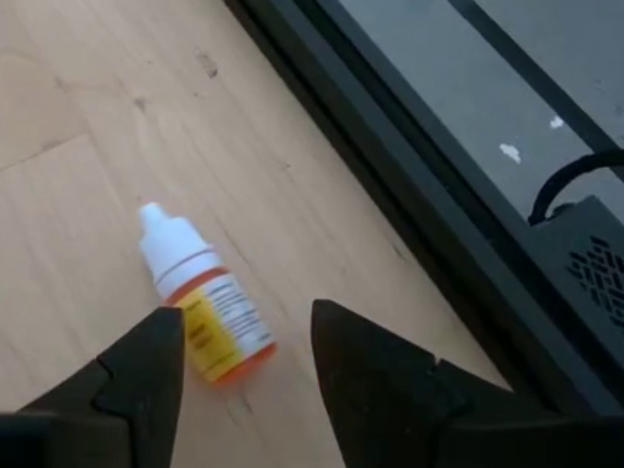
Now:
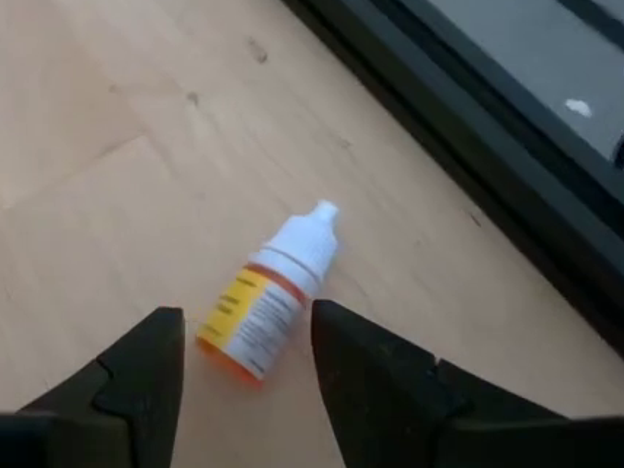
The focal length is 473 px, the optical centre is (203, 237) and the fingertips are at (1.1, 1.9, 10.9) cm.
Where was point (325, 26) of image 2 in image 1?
[275, 50]
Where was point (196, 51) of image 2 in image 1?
[147, 57]
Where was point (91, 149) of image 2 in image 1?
[27, 144]
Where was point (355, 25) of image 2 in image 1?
[301, 52]
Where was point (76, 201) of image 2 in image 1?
[9, 197]
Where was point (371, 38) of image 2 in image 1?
[315, 67]
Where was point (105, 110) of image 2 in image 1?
[48, 105]
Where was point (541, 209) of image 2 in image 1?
[456, 248]
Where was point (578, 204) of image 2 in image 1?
[487, 249]
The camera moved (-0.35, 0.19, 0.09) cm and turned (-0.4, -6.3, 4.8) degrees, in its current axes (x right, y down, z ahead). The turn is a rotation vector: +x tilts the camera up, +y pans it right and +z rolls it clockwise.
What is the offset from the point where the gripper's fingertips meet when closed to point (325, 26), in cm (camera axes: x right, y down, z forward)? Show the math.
In image 1: (275, 50)
Lens distortion: small
With the camera's turn undone = (275, 50) rotated by (0.4, 6.3, -4.8) degrees = (313, 34)
Parallax in x = 313 - 325 = -12 px
Pixels from centre = 313 - 203 = 110 px
Depth = (focal length * move right - pixels from centre * move ahead) / parallax = (473 * (-0.35) - 110 * 0.09) / (-12) = (-165.55 - 9.9) / (-12) = -175.45 / (-12) = 14.6 cm
Right of the camera = (x - centre x) * depth / focal length = (325 - 203) * 14.6 / 473 = 3.8 cm
Down from the camera = (y - centre y) * depth / focal length = (26 - 237) * 14.6 / 473 = -6.5 cm
Offset = (right, down, depth) - fingertips = (3.8, -6.5, 14.6) - (1.1, 1.9, 10.9) = (2.7, -8.4, 3.7) cm
If I closed now, would that point be between the fingertips? no
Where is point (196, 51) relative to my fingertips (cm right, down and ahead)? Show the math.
In image 1: (147, 57)
Lens distortion: small, but there's too little parallax to triangulate reliably
Estimated depth ≈ 15.0 cm
Right of the camera = (x - centre x) * depth / focal length = (196 - 203) * 15.0 / 473 = -0.2 cm
Down from the camera = (y - centre y) * depth / focal length = (51 - 237) * 15.0 / 473 = -5.9 cm
Offset = (right, down, depth) - fingertips = (-0.2, -5.9, 15.0) - (1.1, 1.9, 10.9) = (-1.3, -7.8, 4.1) cm
If I closed now, would that point be between the fingertips? no
